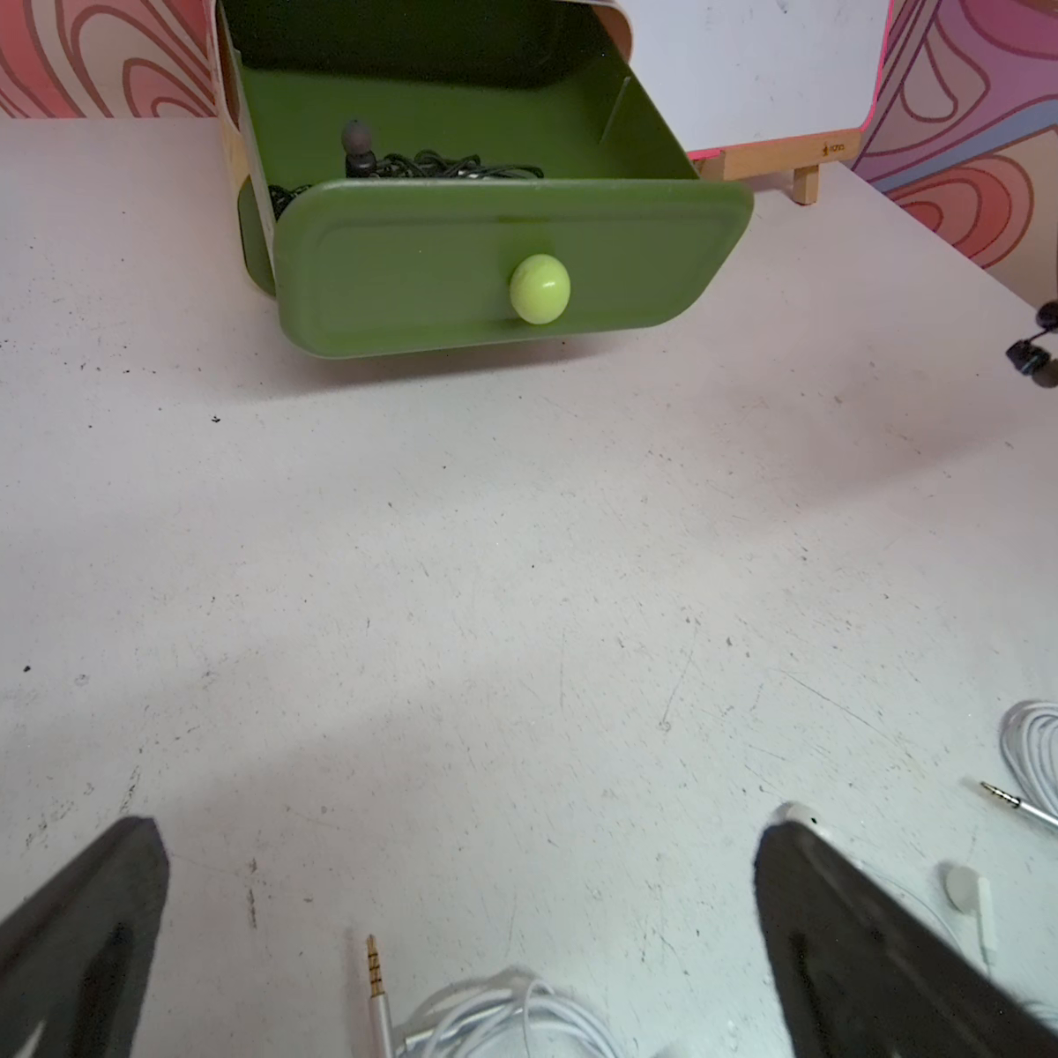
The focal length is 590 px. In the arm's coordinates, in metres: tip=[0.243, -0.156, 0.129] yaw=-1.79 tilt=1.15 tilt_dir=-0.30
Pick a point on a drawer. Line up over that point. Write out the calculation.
Drawer: pixel (391, 262)
Spot straight below the gripper: (404, 937)
Error right in the image ≈ -0.028 m
Error up in the image ≈ 0.176 m
Image right, in the arm's axes = (cos(yaw), sin(yaw)) = (cos(-1.79), sin(-1.79)) = (-0.217, -0.976)
Image up, in the arm's axes = (-sin(yaw), cos(yaw)) = (0.976, -0.217)
Move = error right × image right + error up × image up = -0.028 × (-0.217, -0.976) + 0.176 × (0.976, -0.217) = (0.178, -0.011) m
New position = tip + move = (0.243, -0.156) + (0.178, -0.011) = (0.421, -0.167) m
Distance to move = √(0.178² + (-0.011)²) = 0.178 m
Lined up already (within 0.02 m)? 0.178 ≥ 0.02, so no
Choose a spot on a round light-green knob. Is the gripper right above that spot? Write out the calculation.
Round light-green knob: pixel (538, 280)
Spot straight below the gripper: (404, 937)
Error right in the image ≈ 0.027 m
Error up in the image ≈ 0.186 m
Image right, in the arm's axes = (cos(yaw), sin(yaw)) = (cos(-1.79), sin(-1.79)) = (-0.217, -0.976)
Image up, in the arm's axes = (-sin(yaw), cos(yaw)) = (0.976, -0.217)
Move = error right × image right + error up × image up = 0.027 × (-0.217, -0.976) + 0.186 × (0.976, -0.217) = (0.176, -0.067) m
New position = tip + move = (0.243, -0.156) + (0.176, -0.067) = (0.419, -0.223) m
Distance to move = √(0.176² + (-0.067)²) = 0.188 m
Lined up (within 0.02 m)? 0.188 ≥ 0.02, so no
